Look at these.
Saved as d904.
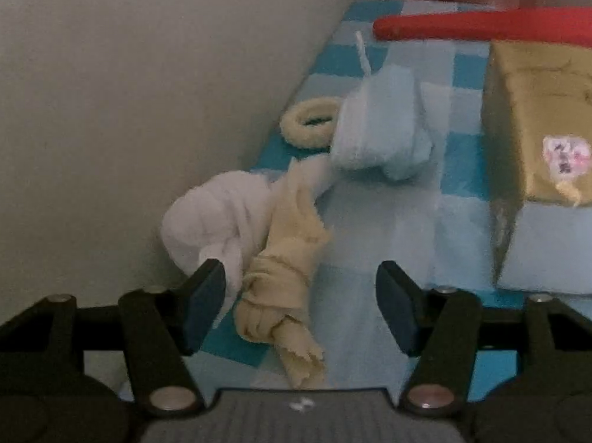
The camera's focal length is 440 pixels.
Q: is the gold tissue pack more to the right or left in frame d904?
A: Right.
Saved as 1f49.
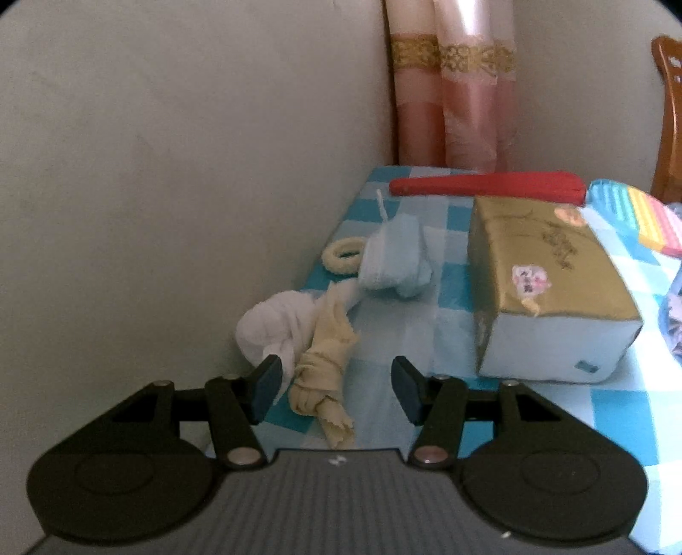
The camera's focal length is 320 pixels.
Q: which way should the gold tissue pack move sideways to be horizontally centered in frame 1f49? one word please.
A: Left.
